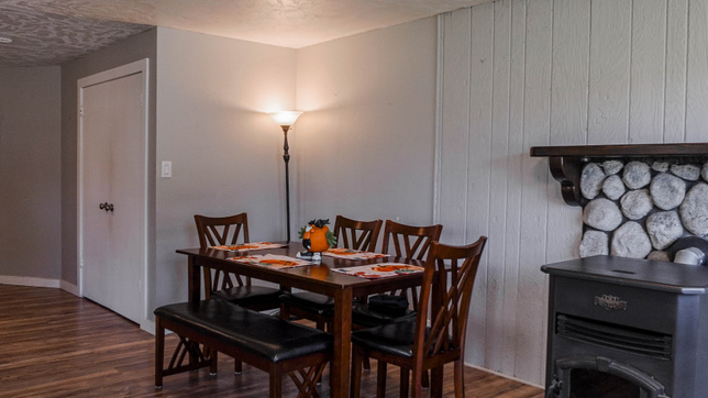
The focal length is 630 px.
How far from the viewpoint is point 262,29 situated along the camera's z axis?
14.3ft

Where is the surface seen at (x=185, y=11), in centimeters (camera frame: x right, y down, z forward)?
(-106, -118, 389)

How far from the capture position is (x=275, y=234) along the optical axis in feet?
16.6

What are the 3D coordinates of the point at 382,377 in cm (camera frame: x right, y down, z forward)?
(14, 90, 318)

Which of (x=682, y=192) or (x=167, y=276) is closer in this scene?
(x=682, y=192)

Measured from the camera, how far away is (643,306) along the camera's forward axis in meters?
2.28

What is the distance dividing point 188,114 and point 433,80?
69.4 inches

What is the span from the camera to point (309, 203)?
16.4 feet

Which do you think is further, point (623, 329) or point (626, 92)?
point (626, 92)

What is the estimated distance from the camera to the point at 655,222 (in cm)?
301

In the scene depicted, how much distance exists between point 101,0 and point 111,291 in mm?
2470

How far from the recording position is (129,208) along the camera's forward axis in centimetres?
477

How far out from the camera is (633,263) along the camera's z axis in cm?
267

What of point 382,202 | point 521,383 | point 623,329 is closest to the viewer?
point 623,329

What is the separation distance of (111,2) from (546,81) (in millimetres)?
2563

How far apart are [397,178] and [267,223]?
4.12 ft

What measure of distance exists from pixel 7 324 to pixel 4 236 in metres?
1.89

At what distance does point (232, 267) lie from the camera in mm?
3241

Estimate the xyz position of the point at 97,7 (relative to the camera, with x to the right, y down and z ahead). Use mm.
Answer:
(-1586, -1185, 3804)

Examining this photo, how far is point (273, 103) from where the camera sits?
16.3ft

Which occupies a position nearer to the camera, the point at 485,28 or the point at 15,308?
the point at 485,28

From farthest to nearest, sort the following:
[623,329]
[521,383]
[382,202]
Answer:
[382,202] > [521,383] > [623,329]

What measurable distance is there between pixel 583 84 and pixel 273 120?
97.1 inches
